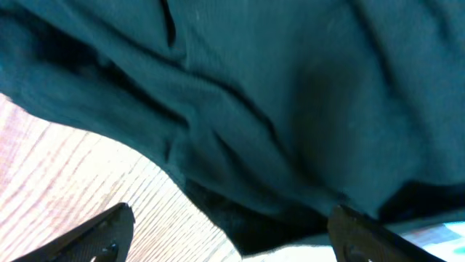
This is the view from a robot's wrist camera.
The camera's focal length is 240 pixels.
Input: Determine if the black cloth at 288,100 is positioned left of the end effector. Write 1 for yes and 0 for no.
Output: 0
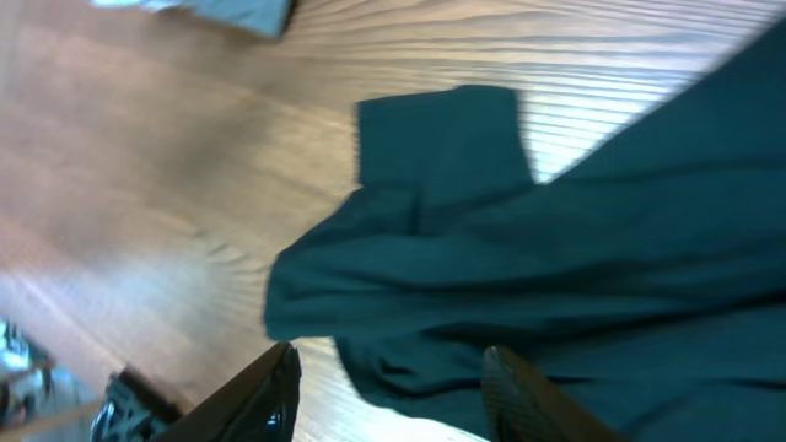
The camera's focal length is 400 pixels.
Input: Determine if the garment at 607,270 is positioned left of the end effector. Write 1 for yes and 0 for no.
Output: 0
